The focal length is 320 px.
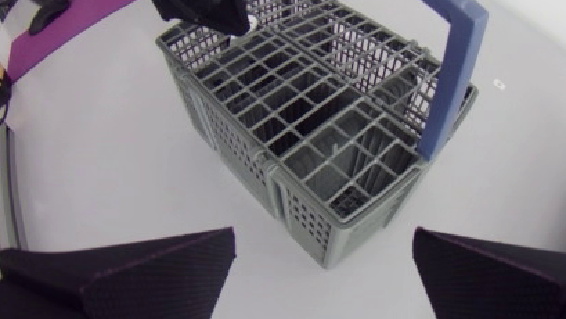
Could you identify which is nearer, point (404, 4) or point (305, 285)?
point (305, 285)

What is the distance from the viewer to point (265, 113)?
19.8 cm

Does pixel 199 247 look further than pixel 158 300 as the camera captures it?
Yes

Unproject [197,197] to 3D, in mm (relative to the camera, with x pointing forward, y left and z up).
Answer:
(294, 83, -36)

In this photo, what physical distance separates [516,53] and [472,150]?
26.1cm

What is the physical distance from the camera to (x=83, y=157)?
0.33 meters

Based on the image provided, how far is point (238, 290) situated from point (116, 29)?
48.3cm

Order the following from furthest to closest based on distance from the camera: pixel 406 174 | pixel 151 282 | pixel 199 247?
pixel 406 174
pixel 199 247
pixel 151 282

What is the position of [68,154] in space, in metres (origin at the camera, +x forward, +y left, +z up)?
(0.335, 0.276, 0.005)

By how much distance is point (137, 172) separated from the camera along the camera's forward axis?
313mm

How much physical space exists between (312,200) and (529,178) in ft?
0.95

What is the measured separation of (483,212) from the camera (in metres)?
0.26

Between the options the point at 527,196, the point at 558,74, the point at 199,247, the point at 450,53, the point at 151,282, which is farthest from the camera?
the point at 558,74

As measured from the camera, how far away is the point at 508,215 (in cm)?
25.8

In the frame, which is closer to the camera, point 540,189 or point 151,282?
point 151,282

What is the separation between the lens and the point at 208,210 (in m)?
0.29

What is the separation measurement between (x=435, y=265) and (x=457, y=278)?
0.01 m

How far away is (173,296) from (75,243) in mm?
282

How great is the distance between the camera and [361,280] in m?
0.24

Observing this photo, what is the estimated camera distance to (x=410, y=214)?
10.67 inches

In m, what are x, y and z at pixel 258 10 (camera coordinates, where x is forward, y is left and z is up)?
(0.254, 0.025, 0.129)

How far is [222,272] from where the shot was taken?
0.11 metres

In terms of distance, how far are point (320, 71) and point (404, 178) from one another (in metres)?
0.09
